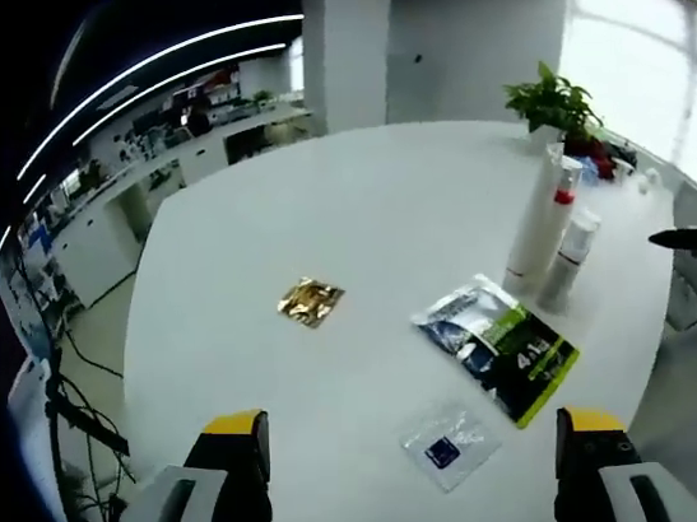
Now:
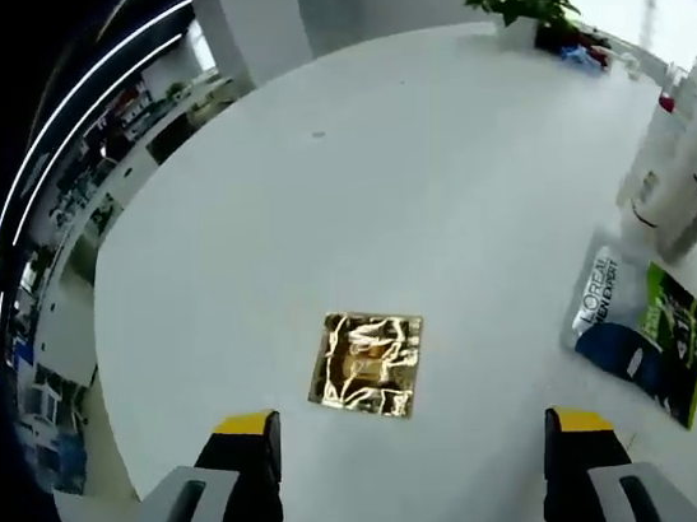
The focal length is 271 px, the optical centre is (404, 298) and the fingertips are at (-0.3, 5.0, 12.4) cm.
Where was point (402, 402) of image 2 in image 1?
[316, 323]
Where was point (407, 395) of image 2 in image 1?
[320, 321]
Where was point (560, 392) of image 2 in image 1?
[401, 348]
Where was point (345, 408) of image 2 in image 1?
[290, 318]
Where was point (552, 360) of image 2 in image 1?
[404, 330]
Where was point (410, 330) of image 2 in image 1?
[336, 295]
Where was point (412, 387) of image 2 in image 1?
[324, 318]
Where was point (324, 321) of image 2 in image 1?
[298, 280]
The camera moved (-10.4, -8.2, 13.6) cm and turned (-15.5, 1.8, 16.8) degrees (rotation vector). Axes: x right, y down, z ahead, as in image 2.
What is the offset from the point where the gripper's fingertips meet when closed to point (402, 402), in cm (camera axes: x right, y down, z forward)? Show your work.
Match in image 1: (316, 323)
Lens distortion: small
With the camera's turn undone = (316, 323) rotated by (15.5, -1.8, -16.8) degrees = (307, 276)
Parallax in y = 276 - 402 = -126 px
Pixels from centre = 276 - 298 = -22 px
Depth = (focal length * move down - pixels from centre * move ahead) / parallax = (271 * (-8.2) - (-22) * 13.6) / (-126) = (-2222.2 - (-299.2)) / (-126) = -1923 / (-126) = 15.3 cm
Right of the camera: about -0.2 cm
Down from the camera: about 6.2 cm
Offset = (right, down, depth) - fingertips = (-0.2, 6.2, 15.3) - (-0.3, 5.0, 12.4) = (0.1, 1.2, 2.9) cm
Between the fingers? no
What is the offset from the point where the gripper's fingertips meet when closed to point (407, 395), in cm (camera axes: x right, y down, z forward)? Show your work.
Match in image 1: (320, 321)
Lens distortion: small
With the camera's turn undone = (320, 321) rotated by (15.5, -1.8, -16.8) degrees = (310, 273)
Parallax in y = 273 - 395 = -122 px
Pixels from centre = 273 - 298 = -25 px
Depth = (focal length * move down - pixels from centre * move ahead) / parallax = (271 * (-8.2) - (-25) * 13.6) / (-122) = (-2222.2 - (-340)) / (-122) = -1882.2 / (-122) = 15.4 cm
Right of the camera: about 0.1 cm
Down from the camera: about 5.8 cm
Offset = (right, down, depth) - fingertips = (0.1, 5.8, 15.4) - (-0.3, 5.0, 12.4) = (0.4, 0.8, 3.0) cm
Between the fingers? no
